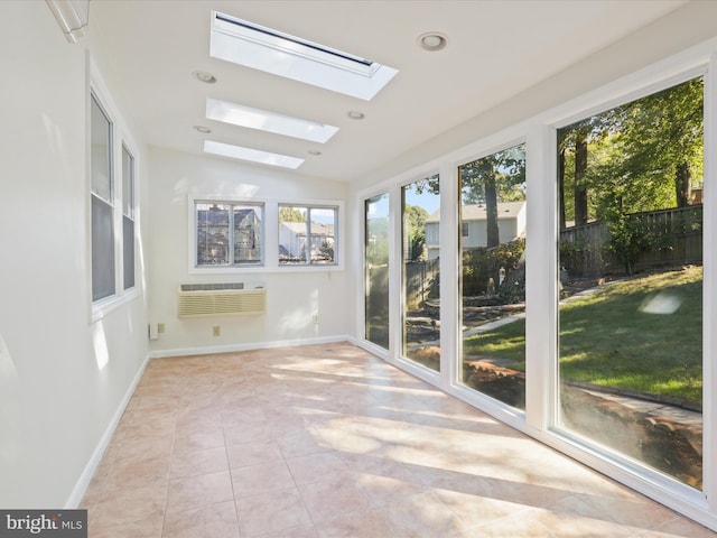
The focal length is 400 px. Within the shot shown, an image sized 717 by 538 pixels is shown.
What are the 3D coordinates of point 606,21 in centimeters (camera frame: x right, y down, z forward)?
(122, -121, 196)

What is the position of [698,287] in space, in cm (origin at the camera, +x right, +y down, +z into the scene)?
(161, 9, 189)

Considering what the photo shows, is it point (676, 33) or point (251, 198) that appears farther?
point (251, 198)

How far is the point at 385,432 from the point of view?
2.79m

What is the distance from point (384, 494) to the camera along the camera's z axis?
2051 mm

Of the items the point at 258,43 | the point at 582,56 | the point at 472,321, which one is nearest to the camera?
the point at 582,56

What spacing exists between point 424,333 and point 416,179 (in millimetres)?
1589

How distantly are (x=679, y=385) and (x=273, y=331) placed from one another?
4.49 meters

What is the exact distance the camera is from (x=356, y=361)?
15.5 ft

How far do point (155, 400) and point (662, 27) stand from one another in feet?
13.9

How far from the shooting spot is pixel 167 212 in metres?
4.98

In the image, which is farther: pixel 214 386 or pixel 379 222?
pixel 379 222

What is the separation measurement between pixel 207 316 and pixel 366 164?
107 inches

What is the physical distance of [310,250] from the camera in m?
5.77

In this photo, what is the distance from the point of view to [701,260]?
6.14ft

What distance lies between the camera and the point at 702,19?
1.76 m

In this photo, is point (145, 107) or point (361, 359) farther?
point (361, 359)

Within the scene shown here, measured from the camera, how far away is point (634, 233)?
2.20 meters

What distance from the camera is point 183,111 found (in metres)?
3.70

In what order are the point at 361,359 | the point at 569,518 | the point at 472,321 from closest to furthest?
the point at 569,518 → the point at 472,321 → the point at 361,359

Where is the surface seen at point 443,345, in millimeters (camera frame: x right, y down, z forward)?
(770, 698, 3637)

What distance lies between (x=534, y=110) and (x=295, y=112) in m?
1.93

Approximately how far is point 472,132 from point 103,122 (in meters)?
2.78
